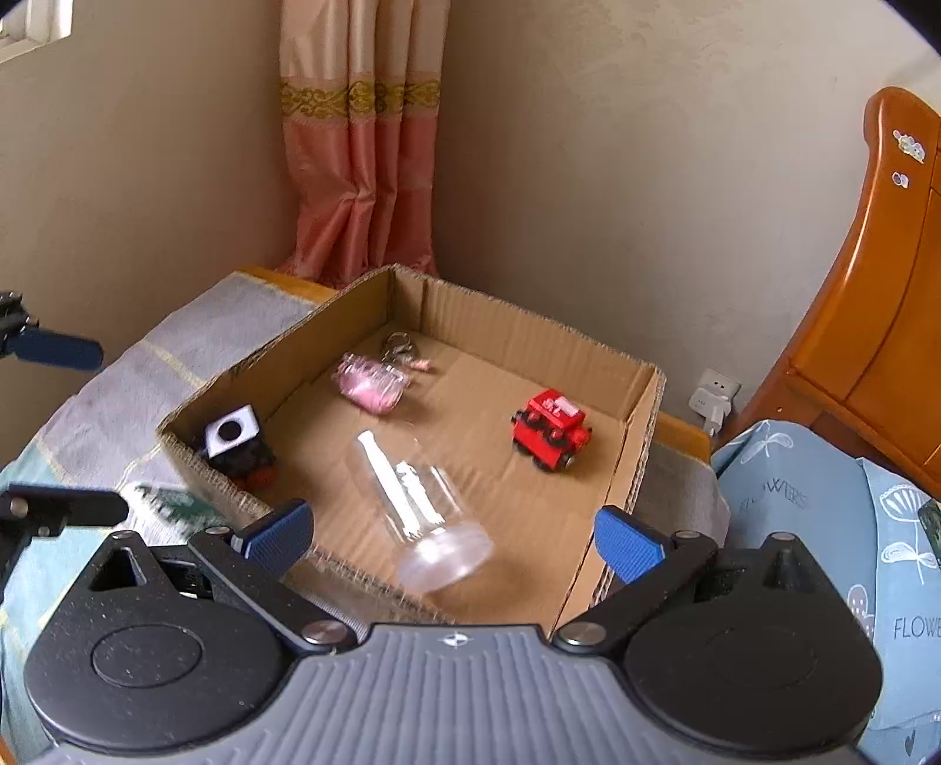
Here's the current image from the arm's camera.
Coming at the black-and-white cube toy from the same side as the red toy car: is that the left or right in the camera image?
Right.
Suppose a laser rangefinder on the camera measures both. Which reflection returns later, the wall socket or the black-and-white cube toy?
The wall socket.
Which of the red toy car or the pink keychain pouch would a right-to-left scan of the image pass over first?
The red toy car.
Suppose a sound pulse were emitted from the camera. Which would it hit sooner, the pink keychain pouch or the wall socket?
The pink keychain pouch.
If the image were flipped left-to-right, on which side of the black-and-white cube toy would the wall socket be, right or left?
Left.
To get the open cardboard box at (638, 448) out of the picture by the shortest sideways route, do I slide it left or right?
Right.
